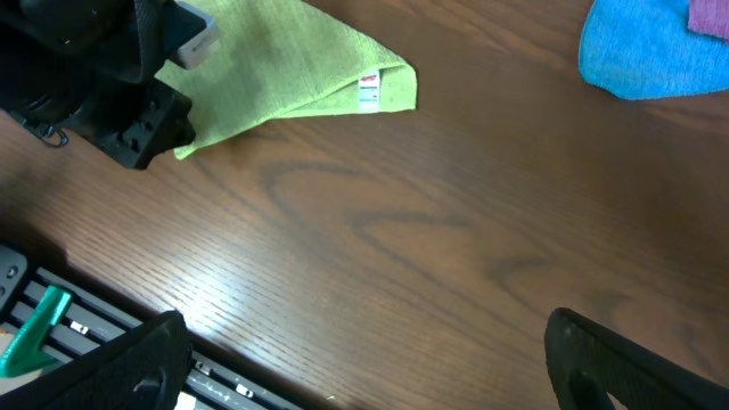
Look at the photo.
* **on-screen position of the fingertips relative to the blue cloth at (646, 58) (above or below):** below
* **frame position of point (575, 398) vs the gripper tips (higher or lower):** lower
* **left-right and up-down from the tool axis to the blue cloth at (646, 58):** right by 0.282 m, up by 0.051 m
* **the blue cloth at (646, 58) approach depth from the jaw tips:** 0.322 m
